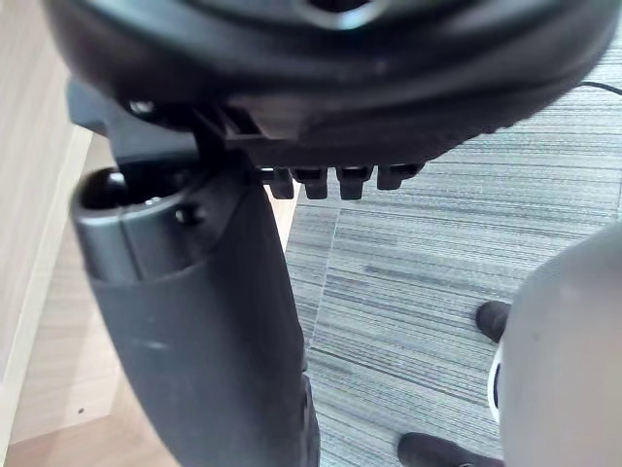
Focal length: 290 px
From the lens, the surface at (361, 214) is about 65.7 centimeters away.
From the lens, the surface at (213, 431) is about 6.3 centimeters away.
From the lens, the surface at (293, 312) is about 7.9 centimeters away.
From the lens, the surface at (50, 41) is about 35.8 centimeters away.
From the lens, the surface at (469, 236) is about 56.2 centimeters away.
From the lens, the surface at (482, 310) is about 52.3 centimeters away.
